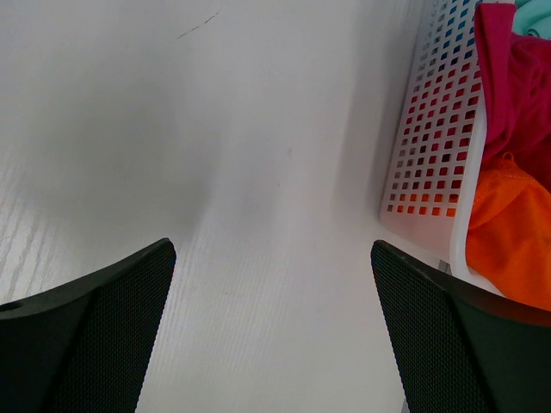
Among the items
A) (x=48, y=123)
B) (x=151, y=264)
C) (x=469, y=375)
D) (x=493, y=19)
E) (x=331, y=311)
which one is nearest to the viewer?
(x=469, y=375)

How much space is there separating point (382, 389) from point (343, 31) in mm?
357

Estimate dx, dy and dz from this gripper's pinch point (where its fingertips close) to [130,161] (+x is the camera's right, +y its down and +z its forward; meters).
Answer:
(-0.089, -0.046, 0.062)

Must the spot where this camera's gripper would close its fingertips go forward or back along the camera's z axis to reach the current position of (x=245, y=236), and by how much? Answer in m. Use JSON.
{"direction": "forward", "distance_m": 0.108}

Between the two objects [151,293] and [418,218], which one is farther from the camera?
[418,218]

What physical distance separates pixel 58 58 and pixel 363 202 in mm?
255

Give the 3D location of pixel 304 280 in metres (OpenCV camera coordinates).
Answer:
(0.024, 0.064, 0.290)

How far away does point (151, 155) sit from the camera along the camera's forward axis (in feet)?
0.713

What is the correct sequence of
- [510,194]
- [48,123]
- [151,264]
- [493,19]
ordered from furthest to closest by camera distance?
1. [510,194]
2. [493,19]
3. [48,123]
4. [151,264]

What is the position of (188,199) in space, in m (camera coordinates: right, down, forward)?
(-0.061, -0.005, 0.233)

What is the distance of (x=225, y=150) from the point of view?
24.3 cm

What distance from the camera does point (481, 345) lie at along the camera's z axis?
0.070 metres

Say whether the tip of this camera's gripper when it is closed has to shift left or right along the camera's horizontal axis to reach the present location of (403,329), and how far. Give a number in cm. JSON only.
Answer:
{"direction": "right", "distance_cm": 4.5}

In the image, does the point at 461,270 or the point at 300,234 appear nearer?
the point at 461,270

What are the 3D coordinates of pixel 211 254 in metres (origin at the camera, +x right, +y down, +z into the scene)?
(-0.047, 0.035, 0.244)

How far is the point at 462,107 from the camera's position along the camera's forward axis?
24.9 centimetres

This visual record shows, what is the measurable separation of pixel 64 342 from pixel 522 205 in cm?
28.4

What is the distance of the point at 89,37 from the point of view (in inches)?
7.64

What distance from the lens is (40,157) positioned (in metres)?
0.188

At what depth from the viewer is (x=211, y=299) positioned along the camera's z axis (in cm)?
24.8

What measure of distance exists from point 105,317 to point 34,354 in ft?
0.085

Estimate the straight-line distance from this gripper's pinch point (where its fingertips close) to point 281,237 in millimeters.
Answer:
125

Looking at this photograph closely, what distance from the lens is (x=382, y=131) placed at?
12.72 inches

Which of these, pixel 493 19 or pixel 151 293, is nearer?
pixel 151 293

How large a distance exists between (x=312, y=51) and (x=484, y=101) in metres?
0.133

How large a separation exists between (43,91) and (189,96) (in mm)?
83

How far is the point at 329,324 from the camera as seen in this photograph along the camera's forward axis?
30.9cm
